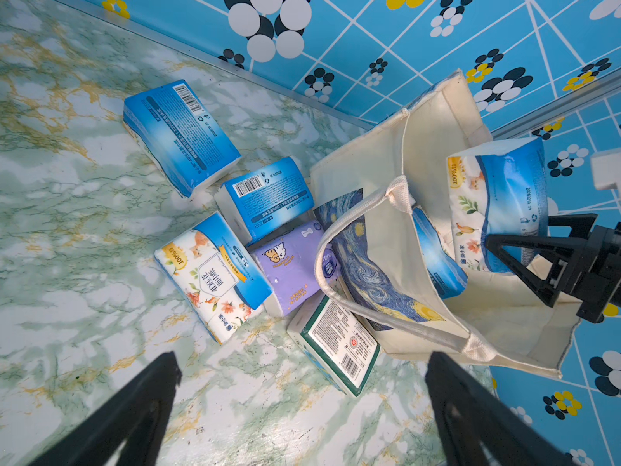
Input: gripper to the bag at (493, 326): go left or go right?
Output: Right, judging by the image.
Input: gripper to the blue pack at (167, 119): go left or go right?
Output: Left, judging by the image.
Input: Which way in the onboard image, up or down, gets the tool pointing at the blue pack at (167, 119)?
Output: Looks like up.
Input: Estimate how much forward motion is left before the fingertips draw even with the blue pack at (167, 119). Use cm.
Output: Approx. 30.4 cm.
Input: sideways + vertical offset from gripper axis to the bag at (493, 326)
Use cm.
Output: Move the gripper 27.3 cm to the right and 20.2 cm down.
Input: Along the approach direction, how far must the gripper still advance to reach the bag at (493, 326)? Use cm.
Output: I'd say 19.9 cm.
